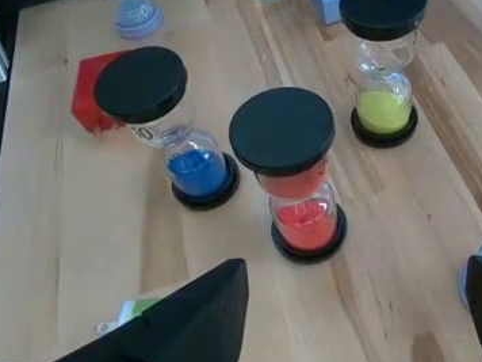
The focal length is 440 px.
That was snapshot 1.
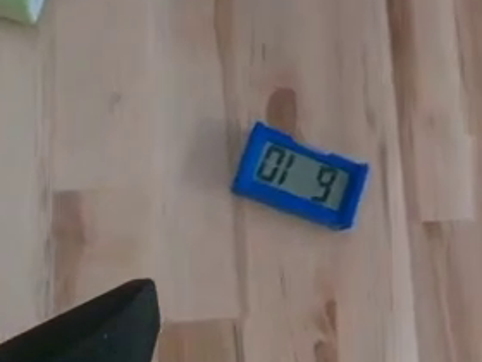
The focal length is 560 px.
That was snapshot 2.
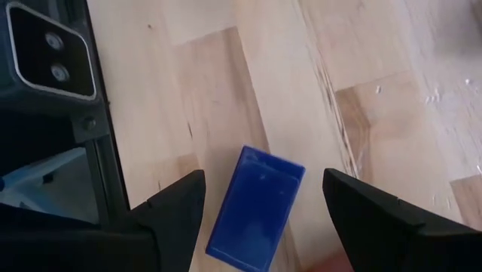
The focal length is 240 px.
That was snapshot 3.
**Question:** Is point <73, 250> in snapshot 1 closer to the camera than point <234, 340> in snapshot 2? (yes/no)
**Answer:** No

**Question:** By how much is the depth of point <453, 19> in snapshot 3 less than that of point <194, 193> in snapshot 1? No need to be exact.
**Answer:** 6 inches

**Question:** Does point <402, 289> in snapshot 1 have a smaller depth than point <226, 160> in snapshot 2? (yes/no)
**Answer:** Yes

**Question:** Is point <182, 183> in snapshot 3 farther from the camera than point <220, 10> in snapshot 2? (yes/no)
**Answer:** No

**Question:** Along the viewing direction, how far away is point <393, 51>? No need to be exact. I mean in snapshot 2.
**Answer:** 12 inches

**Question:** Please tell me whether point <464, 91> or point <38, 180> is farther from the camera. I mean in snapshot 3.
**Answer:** Point <38, 180>

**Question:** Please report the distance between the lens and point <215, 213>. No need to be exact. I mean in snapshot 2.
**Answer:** 11 inches

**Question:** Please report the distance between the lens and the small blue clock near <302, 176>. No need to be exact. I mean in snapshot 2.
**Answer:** 11 inches

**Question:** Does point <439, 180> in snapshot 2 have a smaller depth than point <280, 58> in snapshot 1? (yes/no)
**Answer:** Yes

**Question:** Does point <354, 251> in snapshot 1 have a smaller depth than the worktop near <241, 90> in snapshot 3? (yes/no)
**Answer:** No

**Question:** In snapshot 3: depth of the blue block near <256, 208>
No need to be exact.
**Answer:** 5 inches

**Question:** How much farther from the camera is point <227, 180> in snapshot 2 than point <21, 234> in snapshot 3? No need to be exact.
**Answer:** 10 inches

